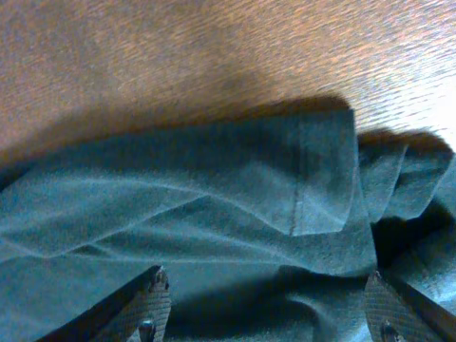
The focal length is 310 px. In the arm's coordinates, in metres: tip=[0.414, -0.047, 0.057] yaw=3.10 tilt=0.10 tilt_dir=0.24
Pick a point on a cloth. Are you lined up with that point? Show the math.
Cloth: at (271, 212)
Where the gripper would land: (276, 211)
Gap right in the image ~ -0.002 m
Gap up in the image ~ 0.000 m
Image right, in the arm's axes = (cos(yaw), sin(yaw)) = (cos(3.10), sin(3.10)) = (-0.999, 0.042)
Image up, in the arm's axes = (-sin(yaw), cos(yaw)) = (-0.042, -0.999)
Move = gap right * image right + gap up * image up = -0.002 * (-0.999, 0.042) + 0.000 * (-0.042, -0.999) = (0.002, 0.000) m
Target = tip + move = (0.414, -0.047) + (0.002, 0.000) = (0.416, -0.047) m
Length of the move = sqrt(0.002**2 + 0.000**2) = 0.002 m
Lined up (within 0.02 m)? 0.002 < 0.02, so yes
